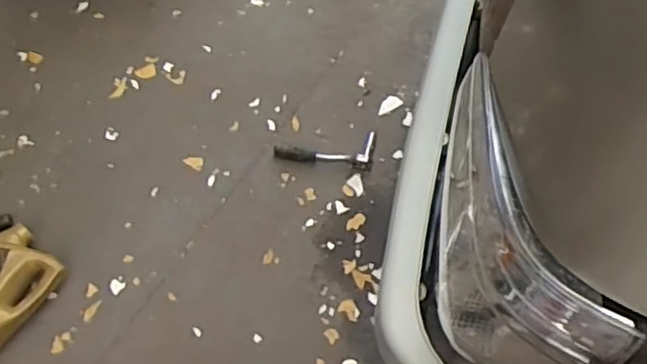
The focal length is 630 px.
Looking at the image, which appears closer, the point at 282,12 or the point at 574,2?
the point at 574,2

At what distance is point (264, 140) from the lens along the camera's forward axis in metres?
1.627

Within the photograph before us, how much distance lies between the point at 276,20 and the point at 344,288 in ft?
2.833

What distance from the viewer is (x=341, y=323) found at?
1402mm

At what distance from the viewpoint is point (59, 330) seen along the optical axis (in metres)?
1.412

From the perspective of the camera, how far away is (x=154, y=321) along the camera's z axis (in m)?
1.413

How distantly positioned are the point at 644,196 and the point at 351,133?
1.246 meters

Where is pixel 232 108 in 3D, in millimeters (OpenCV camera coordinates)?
(-244, -200, 1686)

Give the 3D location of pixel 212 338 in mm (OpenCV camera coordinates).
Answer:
(-244, 344, 1410)

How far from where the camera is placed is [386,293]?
2.592 ft

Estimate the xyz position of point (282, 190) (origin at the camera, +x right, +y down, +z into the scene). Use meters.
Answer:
(-0.101, 0.019, 1.563)

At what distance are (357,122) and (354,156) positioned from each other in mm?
121

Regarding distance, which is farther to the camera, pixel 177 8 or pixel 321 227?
pixel 177 8

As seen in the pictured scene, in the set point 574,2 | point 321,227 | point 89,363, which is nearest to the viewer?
point 574,2

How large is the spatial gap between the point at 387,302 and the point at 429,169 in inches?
7.40

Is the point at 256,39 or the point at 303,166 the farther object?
the point at 256,39

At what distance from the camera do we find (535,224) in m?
0.429

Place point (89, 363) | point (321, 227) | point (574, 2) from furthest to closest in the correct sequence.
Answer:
point (321, 227), point (89, 363), point (574, 2)

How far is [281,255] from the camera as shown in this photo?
1487mm

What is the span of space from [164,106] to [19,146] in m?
0.381

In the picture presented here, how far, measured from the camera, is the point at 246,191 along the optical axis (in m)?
1.567

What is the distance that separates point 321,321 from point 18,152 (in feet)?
2.988

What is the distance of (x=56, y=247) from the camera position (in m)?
1.474
